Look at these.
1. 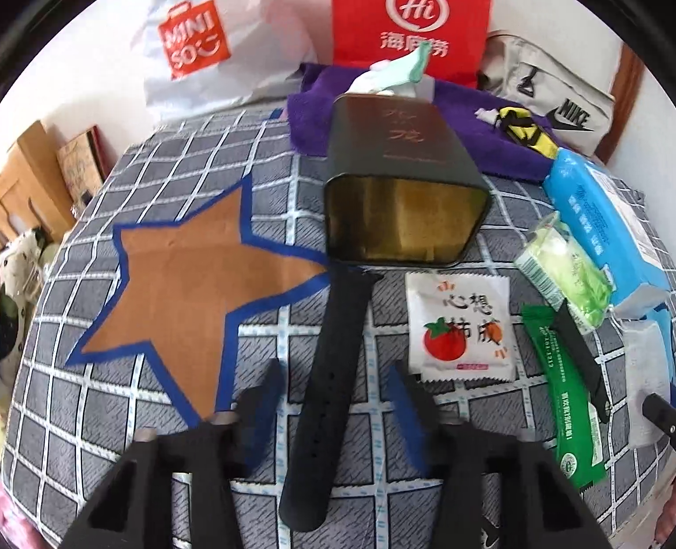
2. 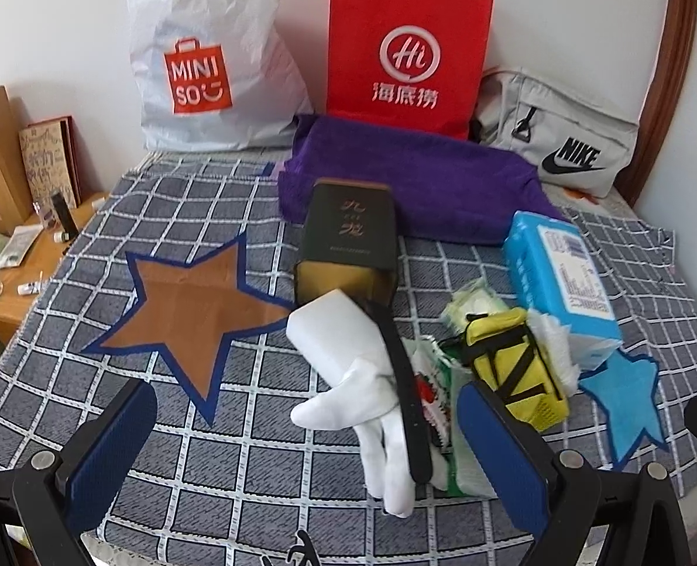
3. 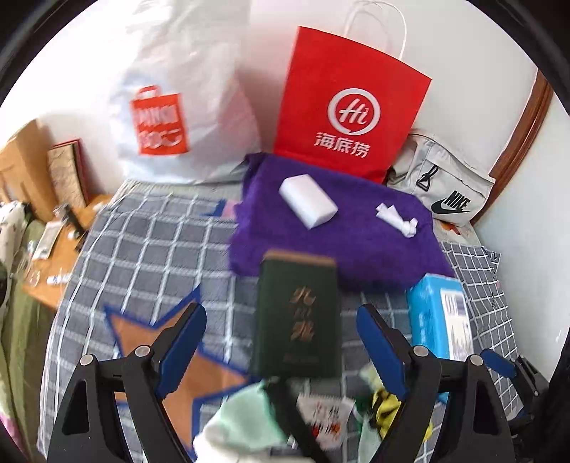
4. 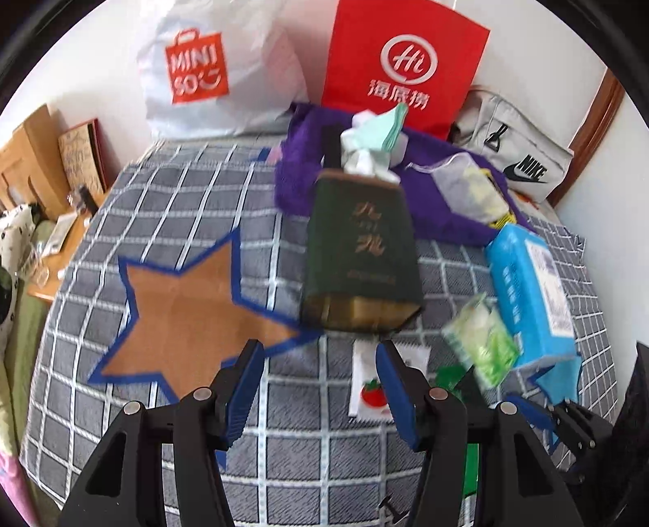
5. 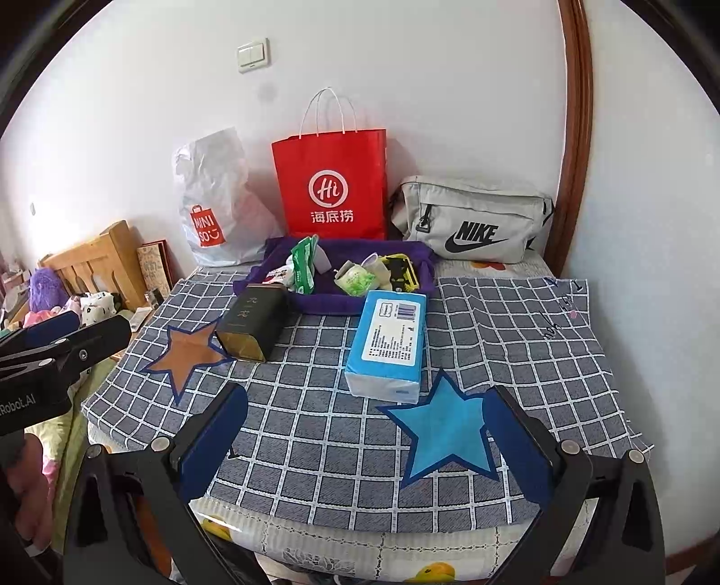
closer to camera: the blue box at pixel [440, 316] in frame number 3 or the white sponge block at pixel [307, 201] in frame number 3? blue box
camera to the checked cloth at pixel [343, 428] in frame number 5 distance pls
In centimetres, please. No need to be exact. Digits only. 31
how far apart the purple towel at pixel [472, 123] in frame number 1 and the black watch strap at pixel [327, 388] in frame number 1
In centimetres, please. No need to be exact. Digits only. 36
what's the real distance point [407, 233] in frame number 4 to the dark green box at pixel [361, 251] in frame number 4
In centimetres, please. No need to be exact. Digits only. 4
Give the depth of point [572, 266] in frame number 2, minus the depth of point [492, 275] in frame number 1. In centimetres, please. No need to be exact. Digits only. 15
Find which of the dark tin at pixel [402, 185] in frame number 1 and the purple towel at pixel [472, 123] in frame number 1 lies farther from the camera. purple towel
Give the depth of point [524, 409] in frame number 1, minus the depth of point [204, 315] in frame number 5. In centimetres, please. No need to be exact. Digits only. -39
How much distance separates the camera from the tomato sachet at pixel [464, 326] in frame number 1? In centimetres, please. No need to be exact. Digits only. 13
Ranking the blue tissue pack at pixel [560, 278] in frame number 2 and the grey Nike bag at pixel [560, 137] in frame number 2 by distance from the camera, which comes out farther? grey Nike bag
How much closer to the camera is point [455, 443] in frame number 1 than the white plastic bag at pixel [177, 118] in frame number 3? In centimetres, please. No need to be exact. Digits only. 15
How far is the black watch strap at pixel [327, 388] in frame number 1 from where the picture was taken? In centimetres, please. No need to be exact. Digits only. 11
